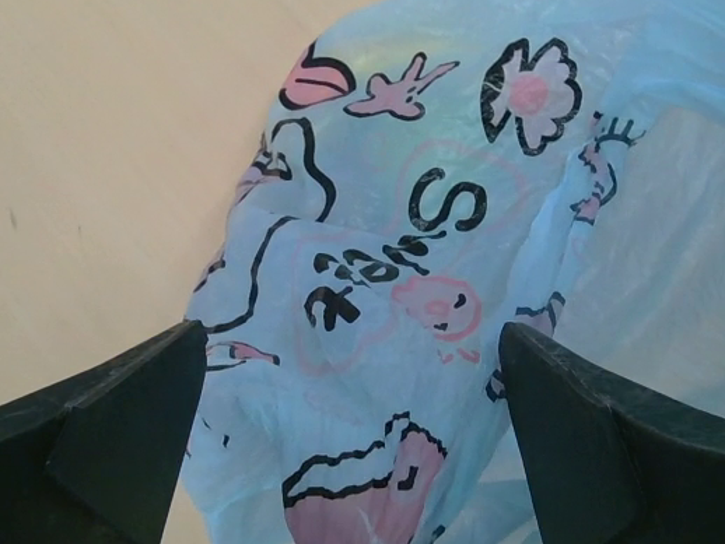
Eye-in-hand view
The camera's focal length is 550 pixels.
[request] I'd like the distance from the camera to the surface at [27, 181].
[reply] I'd estimate 40.2 centimetres.
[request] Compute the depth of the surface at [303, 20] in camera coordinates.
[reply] I'd say 38.2 centimetres.
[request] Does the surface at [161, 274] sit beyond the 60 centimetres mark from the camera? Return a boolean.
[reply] false
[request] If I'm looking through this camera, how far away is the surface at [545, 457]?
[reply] Close to 11.5 centimetres.
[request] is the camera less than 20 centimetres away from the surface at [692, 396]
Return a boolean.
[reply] false
